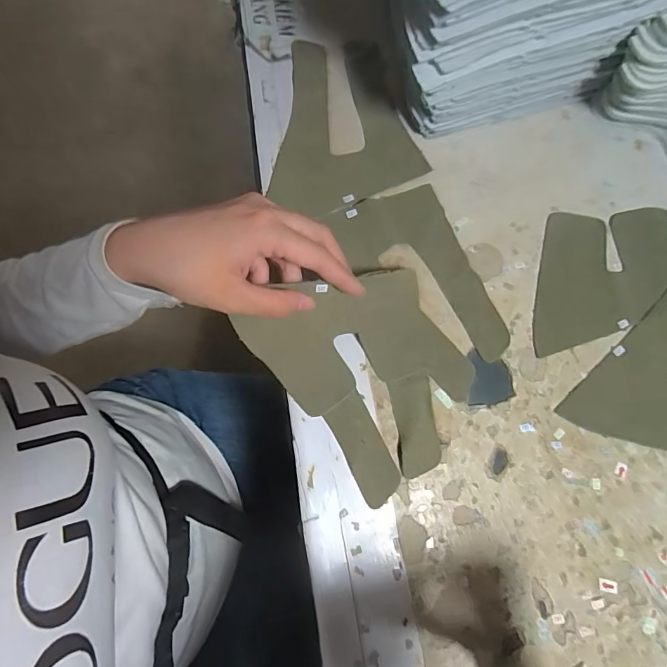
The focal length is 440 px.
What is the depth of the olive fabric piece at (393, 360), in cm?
29.5
